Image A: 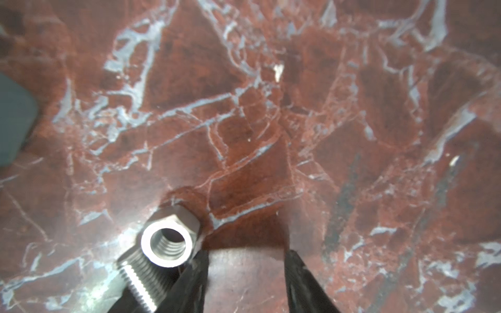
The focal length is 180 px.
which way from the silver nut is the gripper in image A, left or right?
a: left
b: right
b
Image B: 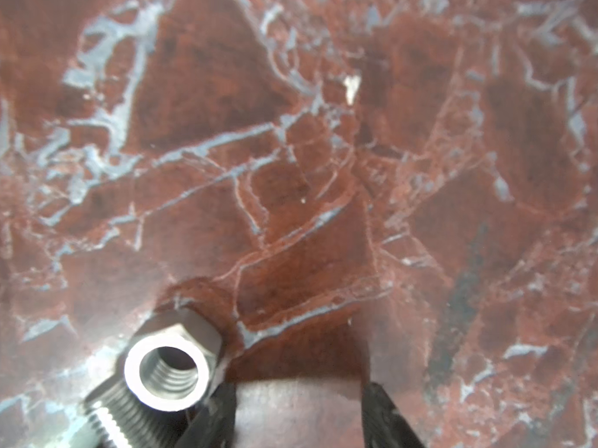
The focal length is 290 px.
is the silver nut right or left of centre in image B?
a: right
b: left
b
